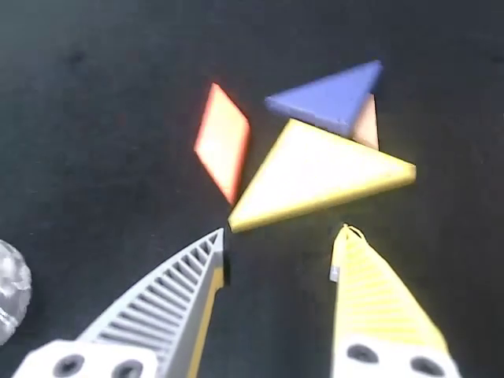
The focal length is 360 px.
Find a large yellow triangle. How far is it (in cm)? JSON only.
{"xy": [315, 173], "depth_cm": 19.5}
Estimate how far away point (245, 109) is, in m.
0.229
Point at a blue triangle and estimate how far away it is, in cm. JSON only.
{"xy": [326, 96], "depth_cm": 21.7}
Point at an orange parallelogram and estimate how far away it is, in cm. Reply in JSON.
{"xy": [221, 140], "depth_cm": 21.2}
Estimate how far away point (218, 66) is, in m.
0.250
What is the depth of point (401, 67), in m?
0.225
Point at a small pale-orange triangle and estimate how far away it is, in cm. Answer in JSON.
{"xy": [366, 123], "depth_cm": 20.7}
